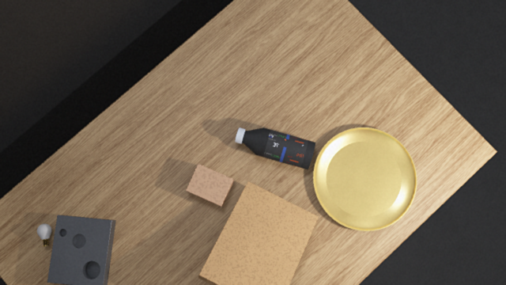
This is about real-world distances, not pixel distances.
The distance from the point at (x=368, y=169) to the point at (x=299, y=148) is 15.6 centimeters.
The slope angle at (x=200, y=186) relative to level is 0°.
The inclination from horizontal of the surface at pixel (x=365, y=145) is 1°.
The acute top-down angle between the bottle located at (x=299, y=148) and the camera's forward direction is 73°.
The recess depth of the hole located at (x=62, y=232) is 1.2 centimeters.
